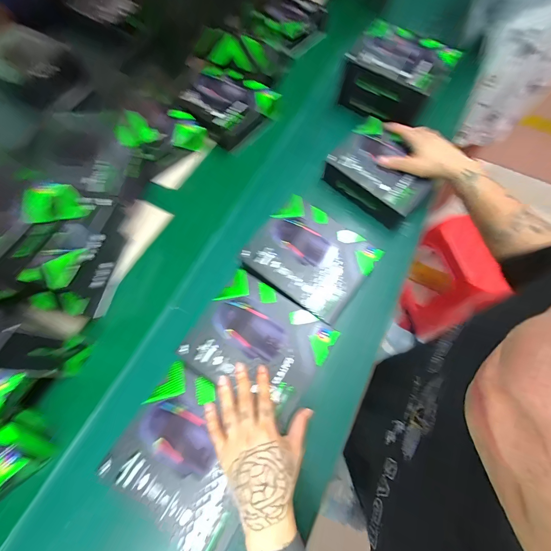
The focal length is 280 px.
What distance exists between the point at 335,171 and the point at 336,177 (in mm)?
11

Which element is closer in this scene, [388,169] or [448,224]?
[388,169]

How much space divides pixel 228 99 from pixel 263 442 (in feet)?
2.079

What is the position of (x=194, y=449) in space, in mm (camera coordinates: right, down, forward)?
(-103, 220, 349)

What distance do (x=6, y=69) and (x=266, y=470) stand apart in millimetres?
912

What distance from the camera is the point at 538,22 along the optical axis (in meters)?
0.577

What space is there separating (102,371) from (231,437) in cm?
29.1

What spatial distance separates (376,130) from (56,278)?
1.973 feet

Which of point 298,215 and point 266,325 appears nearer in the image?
point 266,325

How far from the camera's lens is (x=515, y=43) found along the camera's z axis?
611 mm

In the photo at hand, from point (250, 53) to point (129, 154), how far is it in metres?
0.345

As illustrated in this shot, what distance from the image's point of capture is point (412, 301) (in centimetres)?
103.5

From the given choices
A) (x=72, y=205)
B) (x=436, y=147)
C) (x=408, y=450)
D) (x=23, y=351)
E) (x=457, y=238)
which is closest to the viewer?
(x=408, y=450)

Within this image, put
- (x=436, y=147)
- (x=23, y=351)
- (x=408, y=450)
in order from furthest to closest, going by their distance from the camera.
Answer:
(x=436, y=147)
(x=23, y=351)
(x=408, y=450)

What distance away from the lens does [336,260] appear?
446mm

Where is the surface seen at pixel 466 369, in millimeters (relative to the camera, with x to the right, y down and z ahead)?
(192, 94, 276)

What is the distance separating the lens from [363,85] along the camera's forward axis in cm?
56.3

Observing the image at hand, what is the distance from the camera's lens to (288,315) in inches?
16.17

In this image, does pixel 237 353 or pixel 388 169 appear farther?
pixel 388 169

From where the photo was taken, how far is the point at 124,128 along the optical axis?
1.529 ft

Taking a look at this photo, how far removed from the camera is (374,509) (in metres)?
0.256

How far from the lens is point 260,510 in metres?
0.292

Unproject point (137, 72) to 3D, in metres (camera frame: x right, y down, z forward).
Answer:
(-0.396, -0.583, 0.791)
